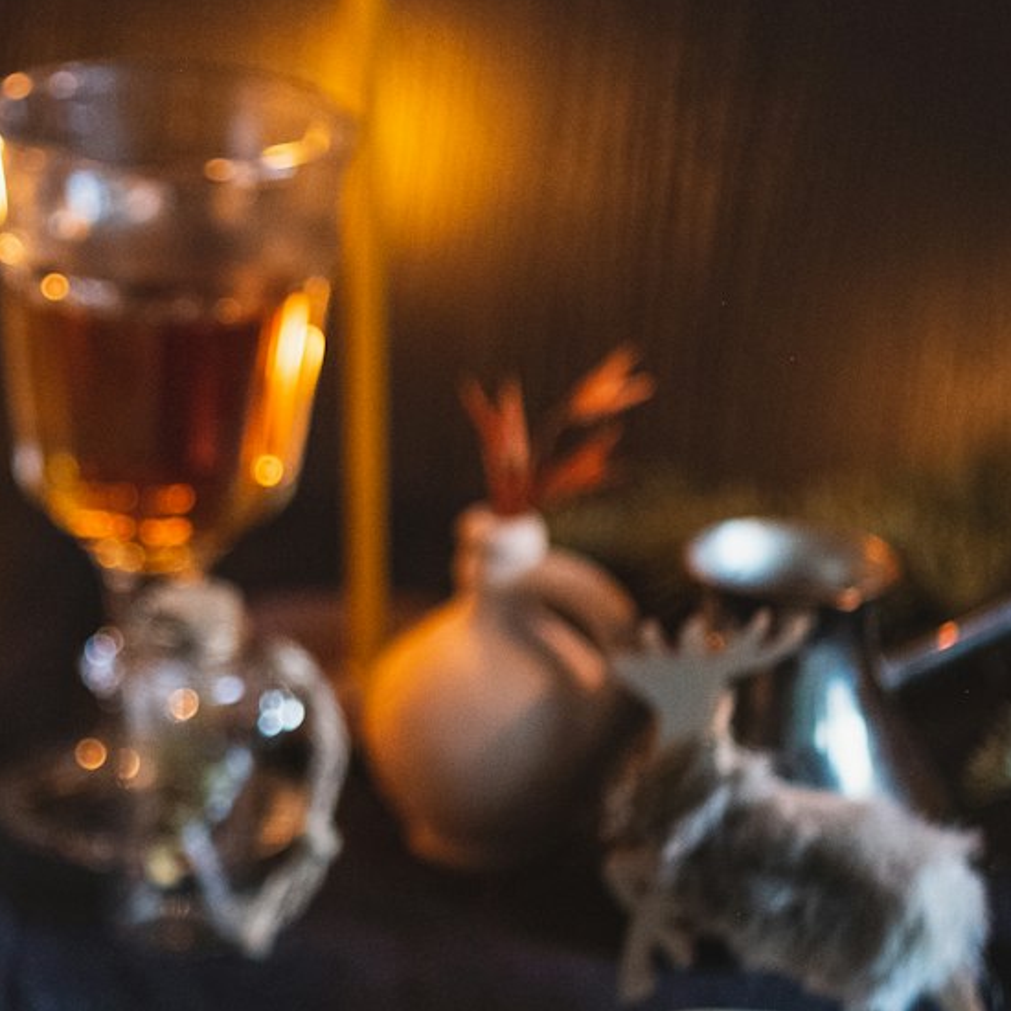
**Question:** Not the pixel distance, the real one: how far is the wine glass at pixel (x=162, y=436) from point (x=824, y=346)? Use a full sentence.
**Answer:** The Euclidean distance from the wine glass at pixel (x=162, y=436) to point (x=824, y=346) measures 30.4 cm.

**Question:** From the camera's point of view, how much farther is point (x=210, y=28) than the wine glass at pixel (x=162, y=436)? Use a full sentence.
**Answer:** The distance from the camera to point (x=210, y=28) exceeds that to the wine glass at pixel (x=162, y=436) by 21.5 cm.

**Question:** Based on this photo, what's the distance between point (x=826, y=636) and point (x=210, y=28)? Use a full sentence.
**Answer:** The distance of point (x=826, y=636) from point (x=210, y=28) is about 37.7 cm.

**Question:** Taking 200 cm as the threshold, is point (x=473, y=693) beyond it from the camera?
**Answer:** no

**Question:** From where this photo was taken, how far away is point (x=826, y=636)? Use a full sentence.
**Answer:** The distance between the camera and point (x=826, y=636) comes out to 100.8 cm.

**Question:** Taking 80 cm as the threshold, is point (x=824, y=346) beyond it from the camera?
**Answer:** yes

